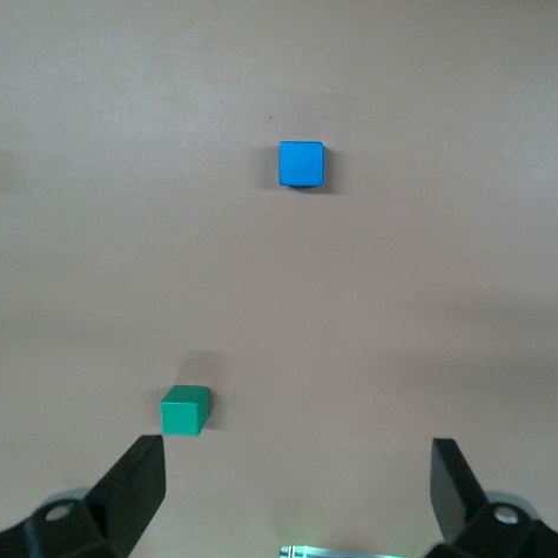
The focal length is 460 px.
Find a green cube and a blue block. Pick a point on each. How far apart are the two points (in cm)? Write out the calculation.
Green cube: at (185, 405), depth ≈ 59.0 cm
Blue block: at (300, 158), depth ≈ 51.8 cm
Offset across the image ≈ 34.0 cm
Depth offset = 59.0 − 51.8 = 7.2 cm
Straight-line distance = √(offset across the image² + depth offset²) = √(34.0² + 7.2²) = 34.8 cm
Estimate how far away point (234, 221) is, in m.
0.586
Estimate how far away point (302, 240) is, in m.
0.591
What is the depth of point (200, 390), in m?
0.629
